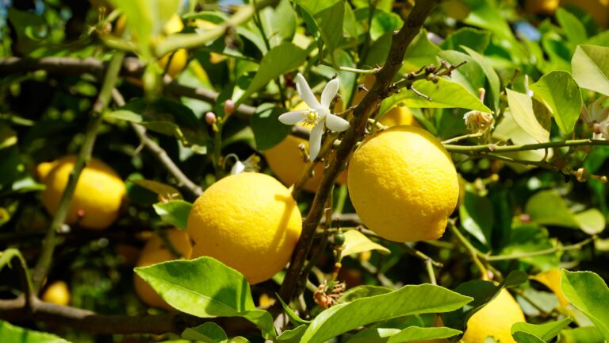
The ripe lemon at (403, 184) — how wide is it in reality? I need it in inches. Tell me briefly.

2.7 inches, roughly.

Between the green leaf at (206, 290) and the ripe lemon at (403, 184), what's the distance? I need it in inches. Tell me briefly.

Around 5.0 inches.

